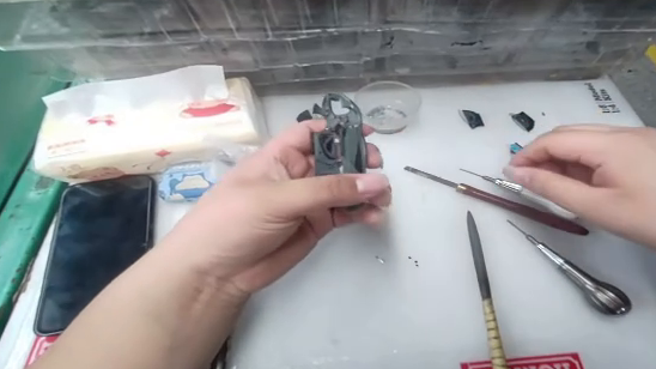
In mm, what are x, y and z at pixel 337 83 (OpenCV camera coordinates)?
(12, -154, 423)

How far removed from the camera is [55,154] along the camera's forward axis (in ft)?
1.121

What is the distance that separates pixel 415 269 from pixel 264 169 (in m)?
0.173

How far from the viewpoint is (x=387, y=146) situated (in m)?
0.382

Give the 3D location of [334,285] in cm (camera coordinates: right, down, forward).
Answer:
(0.8, 10.8, 32.6)

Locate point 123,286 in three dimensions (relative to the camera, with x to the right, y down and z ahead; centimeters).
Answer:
(-10.7, 7.1, 23.1)

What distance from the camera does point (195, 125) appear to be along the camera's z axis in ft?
1.112

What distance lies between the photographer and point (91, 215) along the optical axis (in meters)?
0.367

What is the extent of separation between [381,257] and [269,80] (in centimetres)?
25.7

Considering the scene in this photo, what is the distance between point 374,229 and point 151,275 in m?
0.177

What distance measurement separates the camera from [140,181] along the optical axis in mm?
382

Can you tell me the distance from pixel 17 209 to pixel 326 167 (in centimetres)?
31.8

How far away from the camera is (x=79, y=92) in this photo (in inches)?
12.84

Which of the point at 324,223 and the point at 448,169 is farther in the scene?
the point at 448,169

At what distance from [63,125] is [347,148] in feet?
0.869

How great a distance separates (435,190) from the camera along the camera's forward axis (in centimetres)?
34.8

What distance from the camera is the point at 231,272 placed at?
234mm

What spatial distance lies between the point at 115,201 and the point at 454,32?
0.355 metres

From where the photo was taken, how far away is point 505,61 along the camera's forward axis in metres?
0.372

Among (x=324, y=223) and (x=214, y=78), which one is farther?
(x=214, y=78)
